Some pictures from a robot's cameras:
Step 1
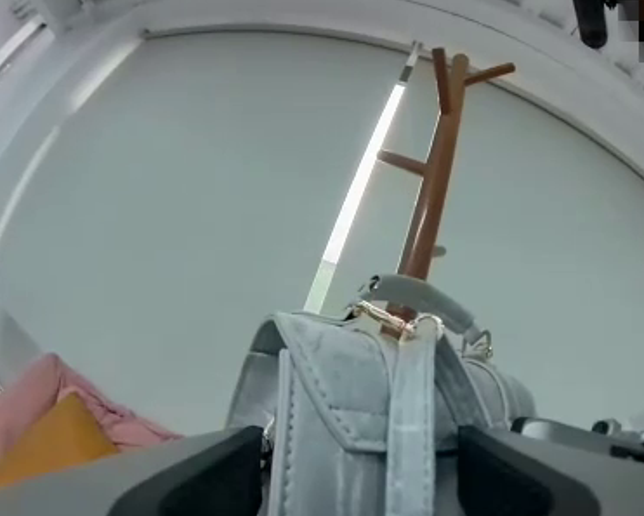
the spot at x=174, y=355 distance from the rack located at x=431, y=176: 29.7 inches
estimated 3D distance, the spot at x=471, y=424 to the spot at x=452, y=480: 1.0 inches
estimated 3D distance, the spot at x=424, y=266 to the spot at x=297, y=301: 19.3 inches
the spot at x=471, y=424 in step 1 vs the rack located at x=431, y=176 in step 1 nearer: The spot at x=471, y=424 in step 1
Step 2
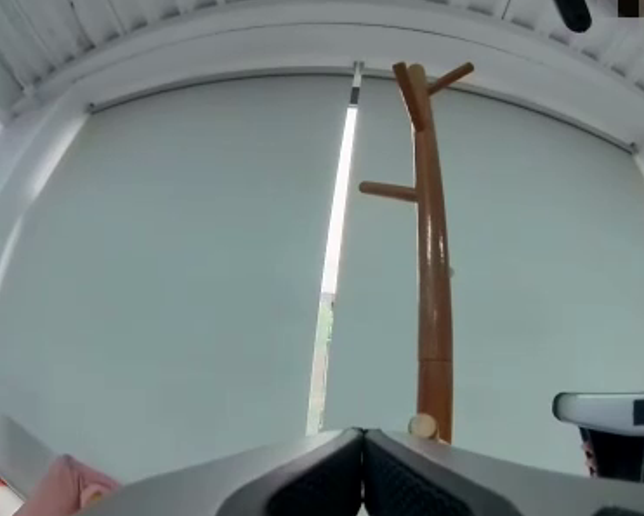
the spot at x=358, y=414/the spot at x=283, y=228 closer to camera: The spot at x=358, y=414
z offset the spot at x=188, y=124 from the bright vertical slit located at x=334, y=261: 15.7 inches
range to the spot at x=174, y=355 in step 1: 26.3 inches
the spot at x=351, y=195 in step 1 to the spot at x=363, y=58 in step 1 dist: 31.5 inches
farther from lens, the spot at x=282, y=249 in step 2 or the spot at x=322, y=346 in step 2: The spot at x=282, y=249 in step 2
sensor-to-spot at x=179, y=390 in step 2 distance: 24.6 inches
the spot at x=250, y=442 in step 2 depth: 21.6 inches
